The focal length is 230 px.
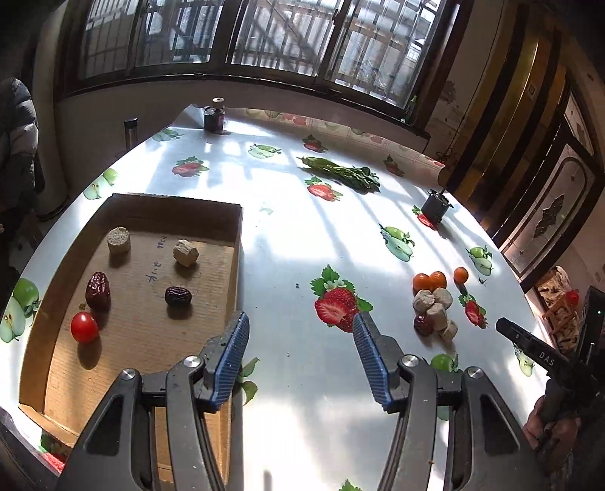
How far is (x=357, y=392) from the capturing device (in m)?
0.194

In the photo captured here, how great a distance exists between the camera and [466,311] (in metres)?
0.314

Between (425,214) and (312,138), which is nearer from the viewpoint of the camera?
(425,214)

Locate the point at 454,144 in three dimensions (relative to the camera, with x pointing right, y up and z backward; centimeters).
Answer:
(105.8, 76.5, -122.0)

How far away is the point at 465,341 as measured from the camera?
0.268 meters

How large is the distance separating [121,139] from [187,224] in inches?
58.37

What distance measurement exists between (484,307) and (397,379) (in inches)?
16.40

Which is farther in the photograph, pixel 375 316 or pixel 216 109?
pixel 216 109

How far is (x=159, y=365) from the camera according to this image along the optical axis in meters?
0.159

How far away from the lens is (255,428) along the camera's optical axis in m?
0.150

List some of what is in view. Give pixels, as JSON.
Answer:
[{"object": "shallow cardboard box", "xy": [235, 242]}, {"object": "cherry tomato", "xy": [84, 327]}]

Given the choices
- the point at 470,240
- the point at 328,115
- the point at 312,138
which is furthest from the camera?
the point at 328,115

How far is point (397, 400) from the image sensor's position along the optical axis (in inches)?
2.37

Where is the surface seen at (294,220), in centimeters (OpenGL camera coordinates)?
(-1.0, 5.2, -35.2)

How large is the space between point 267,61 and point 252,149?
1.018 meters

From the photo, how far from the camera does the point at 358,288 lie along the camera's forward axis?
0.950ft

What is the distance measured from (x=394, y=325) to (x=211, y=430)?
233 millimetres

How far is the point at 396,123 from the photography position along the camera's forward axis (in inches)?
45.87
